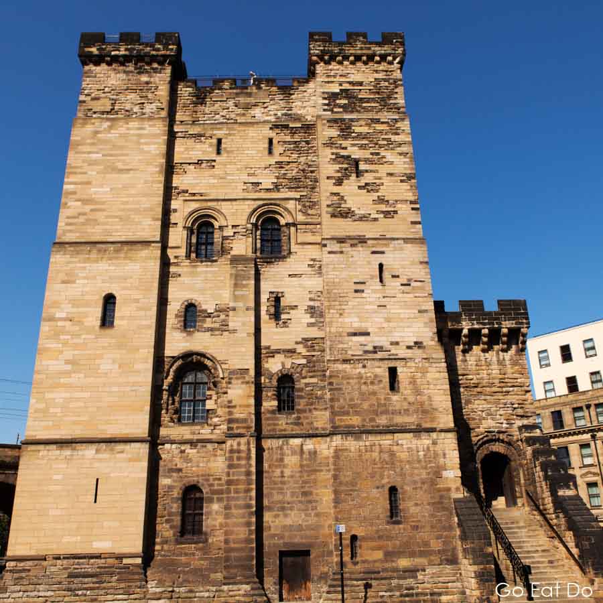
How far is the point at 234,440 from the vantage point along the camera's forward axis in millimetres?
17078

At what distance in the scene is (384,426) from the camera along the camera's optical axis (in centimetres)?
1753

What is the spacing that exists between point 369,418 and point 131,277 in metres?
8.50

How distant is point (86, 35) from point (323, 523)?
19.1 m

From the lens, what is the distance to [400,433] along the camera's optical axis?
1744cm

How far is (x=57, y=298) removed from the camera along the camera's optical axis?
61.3 feet

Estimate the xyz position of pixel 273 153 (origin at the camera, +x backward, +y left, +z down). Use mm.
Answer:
(-21469, 1008, -5231)

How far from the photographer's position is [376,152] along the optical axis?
2128 cm

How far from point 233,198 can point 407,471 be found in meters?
10.5

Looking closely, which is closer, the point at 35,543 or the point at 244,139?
the point at 35,543

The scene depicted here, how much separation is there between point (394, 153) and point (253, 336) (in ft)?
27.4

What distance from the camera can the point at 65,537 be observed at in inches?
630

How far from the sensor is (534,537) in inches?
699

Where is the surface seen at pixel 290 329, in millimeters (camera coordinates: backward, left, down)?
(-18938, 345, 868)

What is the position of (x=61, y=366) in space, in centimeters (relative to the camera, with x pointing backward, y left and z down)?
(-1780, 705, 192)

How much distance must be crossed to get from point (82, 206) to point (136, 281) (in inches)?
134

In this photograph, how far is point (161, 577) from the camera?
16062mm

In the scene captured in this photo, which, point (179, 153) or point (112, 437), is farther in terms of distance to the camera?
point (179, 153)

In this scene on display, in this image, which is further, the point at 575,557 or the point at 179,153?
the point at 179,153

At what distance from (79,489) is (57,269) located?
6.84 m

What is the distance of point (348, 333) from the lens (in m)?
18.6
